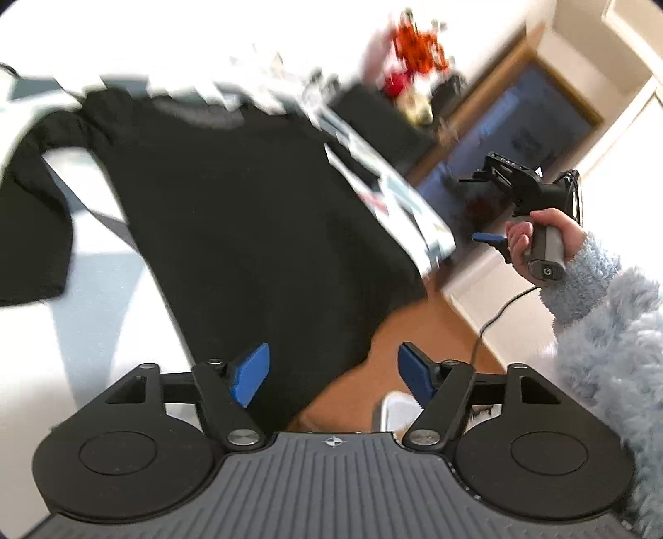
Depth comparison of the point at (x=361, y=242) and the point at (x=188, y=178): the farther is the point at (x=361, y=242).
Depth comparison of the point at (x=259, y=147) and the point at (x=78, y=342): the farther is the point at (x=259, y=147).
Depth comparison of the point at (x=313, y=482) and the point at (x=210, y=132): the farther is the point at (x=210, y=132).
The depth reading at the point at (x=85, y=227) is 22.1 cm.
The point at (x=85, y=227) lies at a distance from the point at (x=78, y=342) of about 11.9 cm.
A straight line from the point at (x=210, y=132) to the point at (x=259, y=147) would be 8.6 cm long.
